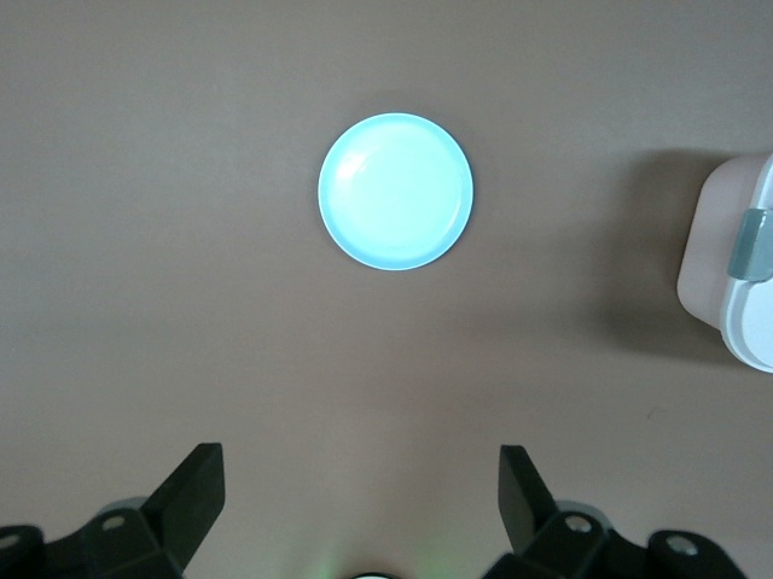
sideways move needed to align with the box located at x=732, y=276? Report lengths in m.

Right: 0.333 m.

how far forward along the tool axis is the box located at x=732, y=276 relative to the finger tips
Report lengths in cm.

28.0 cm.

